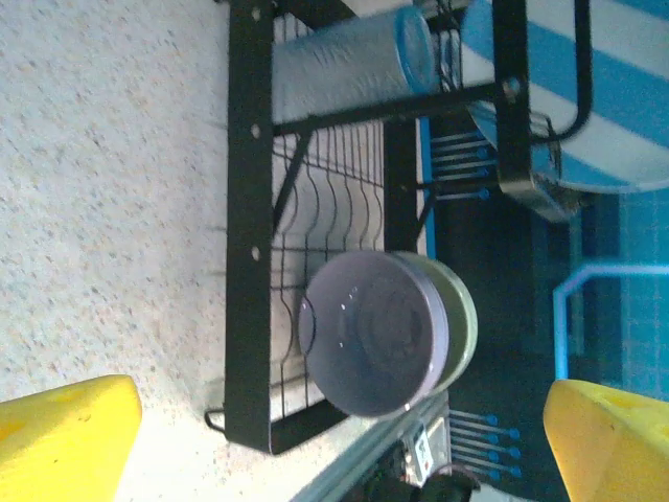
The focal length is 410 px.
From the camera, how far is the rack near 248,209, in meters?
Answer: The range from the camera to the rack near 248,209 is 0.318 meters.
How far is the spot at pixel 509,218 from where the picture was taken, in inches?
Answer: From the lens, the spot at pixel 509,218 is about 28.4 inches away.
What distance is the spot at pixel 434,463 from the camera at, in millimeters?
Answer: Relative to the camera, the spot at pixel 434,463 sits at a depth of 747 millimeters.
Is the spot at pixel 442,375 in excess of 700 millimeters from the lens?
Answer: no
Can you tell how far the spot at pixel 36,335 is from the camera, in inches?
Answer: In camera coordinates, the spot at pixel 36,335 has a depth of 9.5 inches.
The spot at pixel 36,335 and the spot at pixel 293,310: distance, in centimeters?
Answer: The vector from the spot at pixel 36,335 to the spot at pixel 293,310 has a length of 23.6 centimeters.
